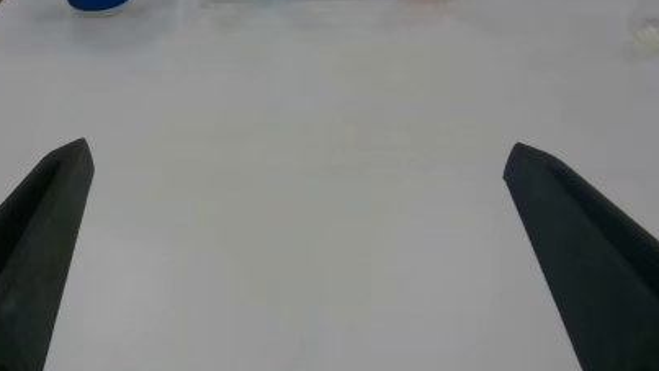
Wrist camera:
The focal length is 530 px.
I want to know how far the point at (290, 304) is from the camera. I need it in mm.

260 mm

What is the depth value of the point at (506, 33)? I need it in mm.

474 mm

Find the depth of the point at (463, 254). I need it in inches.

11.5 in

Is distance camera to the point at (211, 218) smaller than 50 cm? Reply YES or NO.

YES

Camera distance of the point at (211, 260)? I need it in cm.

27.4 cm

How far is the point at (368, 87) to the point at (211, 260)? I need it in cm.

19.2 cm

